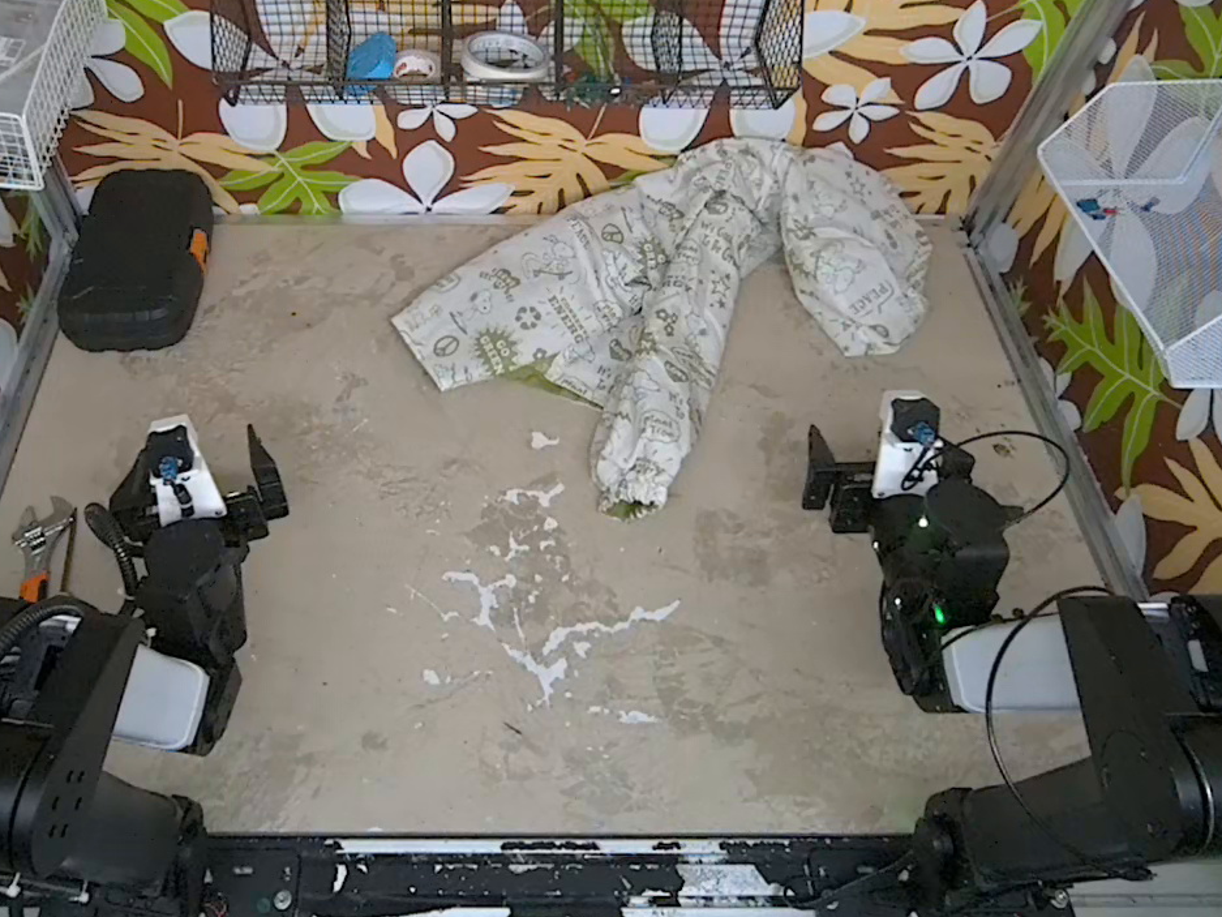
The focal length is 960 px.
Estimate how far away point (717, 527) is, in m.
0.965
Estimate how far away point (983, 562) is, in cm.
68.6
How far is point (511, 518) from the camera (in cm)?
97.2
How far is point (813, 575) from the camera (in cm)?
93.2
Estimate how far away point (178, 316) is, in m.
1.077
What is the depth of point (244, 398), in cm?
106.5
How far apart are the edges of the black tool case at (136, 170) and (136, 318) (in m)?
0.237
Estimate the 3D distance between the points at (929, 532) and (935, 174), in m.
0.663
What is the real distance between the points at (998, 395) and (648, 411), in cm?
43.0
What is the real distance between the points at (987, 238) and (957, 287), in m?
0.147
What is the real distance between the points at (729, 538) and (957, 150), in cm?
59.8
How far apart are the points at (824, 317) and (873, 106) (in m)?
0.264
